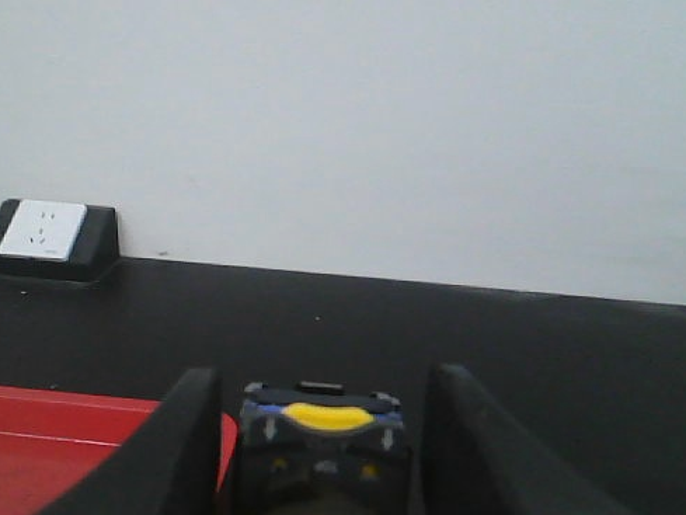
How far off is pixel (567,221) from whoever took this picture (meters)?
0.856
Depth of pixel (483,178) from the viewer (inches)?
33.2
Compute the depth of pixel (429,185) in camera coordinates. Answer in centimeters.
85.2
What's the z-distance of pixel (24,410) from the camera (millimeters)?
562
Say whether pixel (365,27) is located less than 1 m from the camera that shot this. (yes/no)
yes
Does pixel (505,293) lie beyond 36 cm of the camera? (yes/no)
yes
